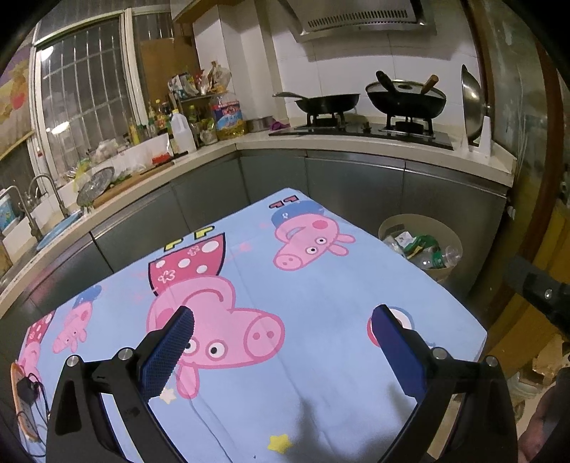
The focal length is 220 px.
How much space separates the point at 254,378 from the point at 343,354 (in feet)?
0.388

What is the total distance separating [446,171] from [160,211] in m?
1.011

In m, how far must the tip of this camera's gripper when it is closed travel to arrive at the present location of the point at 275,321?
0.191

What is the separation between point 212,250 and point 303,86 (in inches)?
46.15

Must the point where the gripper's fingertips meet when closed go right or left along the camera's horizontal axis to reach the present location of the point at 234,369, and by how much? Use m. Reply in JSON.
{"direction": "left", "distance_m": 0.062}

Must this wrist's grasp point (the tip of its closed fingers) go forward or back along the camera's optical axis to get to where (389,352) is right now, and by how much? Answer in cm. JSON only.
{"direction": "back", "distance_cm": 4.4}

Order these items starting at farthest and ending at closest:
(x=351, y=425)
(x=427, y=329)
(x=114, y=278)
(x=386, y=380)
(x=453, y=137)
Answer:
(x=453, y=137) → (x=114, y=278) → (x=427, y=329) → (x=386, y=380) → (x=351, y=425)

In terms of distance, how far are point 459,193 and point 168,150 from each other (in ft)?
4.636

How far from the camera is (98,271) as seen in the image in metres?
0.598

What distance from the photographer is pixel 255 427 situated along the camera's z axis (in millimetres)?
189

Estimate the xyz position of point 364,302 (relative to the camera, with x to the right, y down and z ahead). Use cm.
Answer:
(12.5, 8.7, 30.6)

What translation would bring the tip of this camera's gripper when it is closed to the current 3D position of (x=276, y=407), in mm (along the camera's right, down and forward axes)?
(-6, 160, 77)

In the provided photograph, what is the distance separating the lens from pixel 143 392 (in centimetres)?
5.4

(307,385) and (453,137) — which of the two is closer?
(307,385)

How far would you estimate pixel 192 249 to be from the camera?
47.6 centimetres

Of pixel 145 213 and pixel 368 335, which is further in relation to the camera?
pixel 145 213

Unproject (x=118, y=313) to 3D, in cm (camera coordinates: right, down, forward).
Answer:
(-34.0, 14.4, 34.4)

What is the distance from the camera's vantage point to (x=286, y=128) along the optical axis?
1.025 m

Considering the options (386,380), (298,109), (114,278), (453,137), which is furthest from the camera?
(298,109)

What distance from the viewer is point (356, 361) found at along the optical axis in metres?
0.240

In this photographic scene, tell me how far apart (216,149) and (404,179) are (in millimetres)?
781

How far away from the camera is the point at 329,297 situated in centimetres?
32.3

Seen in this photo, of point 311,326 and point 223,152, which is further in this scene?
point 223,152

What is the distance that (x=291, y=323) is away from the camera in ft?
0.979

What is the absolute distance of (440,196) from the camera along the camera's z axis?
1.742ft

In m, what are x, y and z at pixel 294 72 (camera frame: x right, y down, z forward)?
(0.077, -1.054, 1.032)

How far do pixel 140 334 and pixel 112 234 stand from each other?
52.7cm
